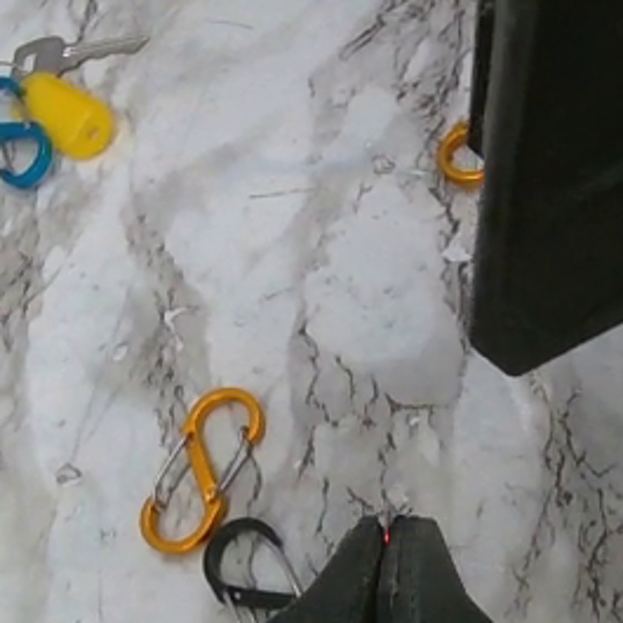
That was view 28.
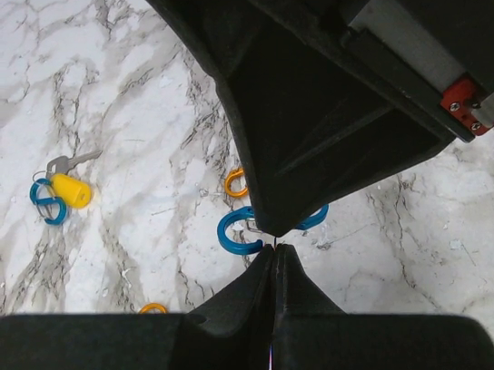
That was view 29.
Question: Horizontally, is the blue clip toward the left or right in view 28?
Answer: Left.

